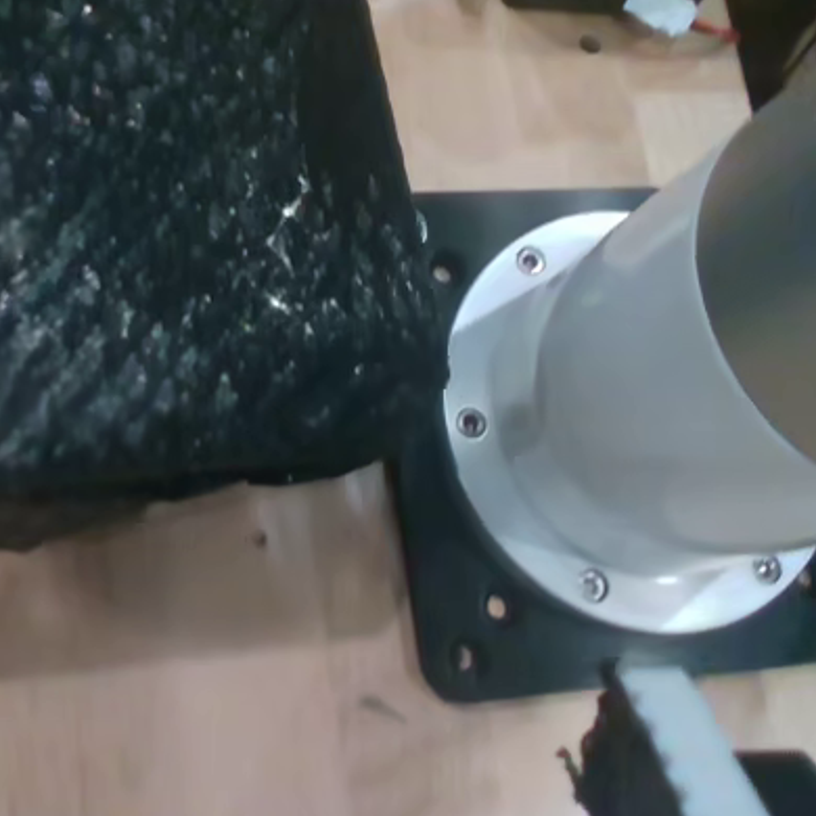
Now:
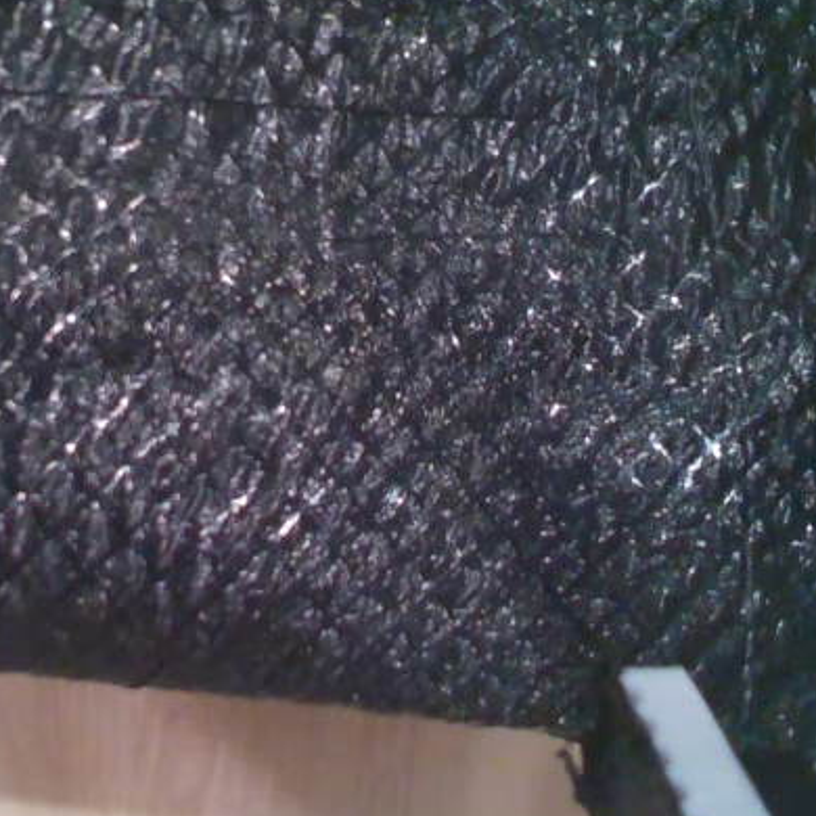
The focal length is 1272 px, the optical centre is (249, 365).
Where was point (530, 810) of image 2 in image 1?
[234, 614]
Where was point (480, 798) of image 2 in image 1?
[182, 613]
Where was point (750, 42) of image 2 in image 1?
out of view
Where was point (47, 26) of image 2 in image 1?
out of view
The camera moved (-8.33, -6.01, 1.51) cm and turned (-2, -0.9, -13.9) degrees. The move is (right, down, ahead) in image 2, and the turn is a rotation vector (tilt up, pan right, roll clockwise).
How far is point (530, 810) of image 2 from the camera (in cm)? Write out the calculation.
Match in image 1: (234, 614)
Lens distortion: small
Corrected for the turn = (234, 614) rotated by (2, 0.9, 13.9) degrees = (200, 560)
Parallax in x = 200 - 530 = -330 px
Pixels from centre = 200 - 249 = -49 px
Depth = (focal length * move right - pixels from centre * move ahead) / parallax = (1272 * (-8.33) - (-49) * 1.51) / (-330) = (-10595.76 - (-73.99)) / (-330) = -10521.77 / (-330) = 31.9 cm
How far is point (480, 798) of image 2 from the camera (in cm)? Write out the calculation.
Match in image 1: (182, 613)
Lens distortion: small
Corrected for the turn = (182, 613) rotated by (2, 0.9, 13.9) degrees = (150, 547)
Parallax in x = 150 - 480 = -330 px
Pixels from centre = 150 - 249 = -99 px
Depth = (focal length * move right - pixels from centre * move ahead) / parallax = (1272 * (-8.33) - (-99) * 1.51) / (-330) = (-10595.76 - (-149.49)) / (-330) = -10446.27 / (-330) = 31.7 cm
